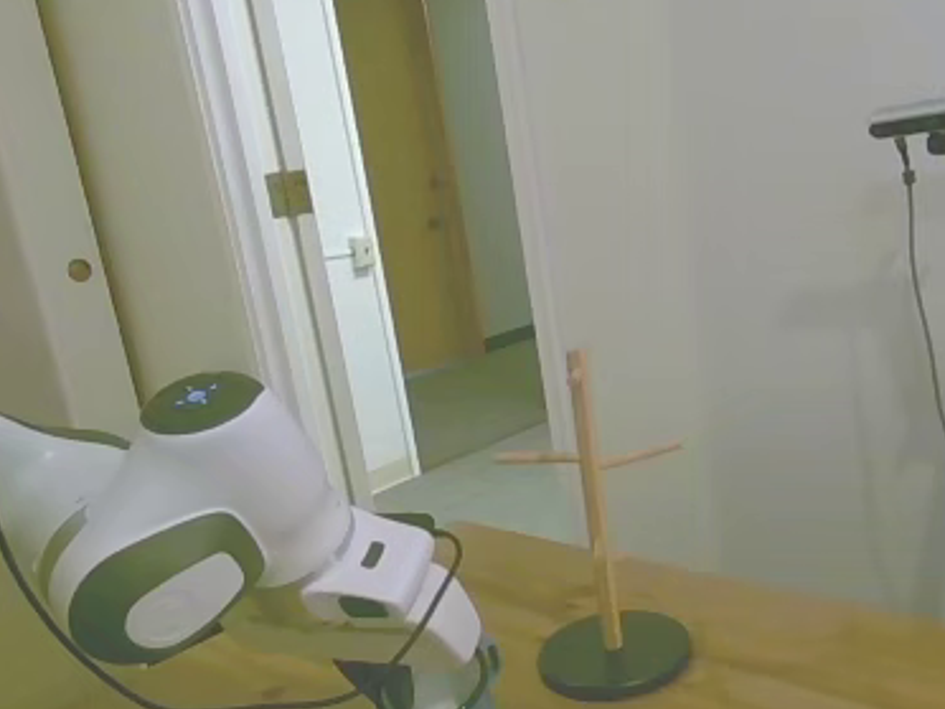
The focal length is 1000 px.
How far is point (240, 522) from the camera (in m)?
0.594
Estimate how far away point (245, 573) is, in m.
0.599
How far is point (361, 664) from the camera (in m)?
0.761
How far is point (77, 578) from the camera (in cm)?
55.9
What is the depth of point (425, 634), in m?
0.686
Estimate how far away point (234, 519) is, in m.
0.592
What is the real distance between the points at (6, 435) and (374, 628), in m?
0.265
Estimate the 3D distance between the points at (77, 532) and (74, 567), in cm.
2.4
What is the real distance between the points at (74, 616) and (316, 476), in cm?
15.5
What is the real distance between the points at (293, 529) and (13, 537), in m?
0.169
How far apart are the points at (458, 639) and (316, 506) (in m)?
0.143
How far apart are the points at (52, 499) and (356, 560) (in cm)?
18.7
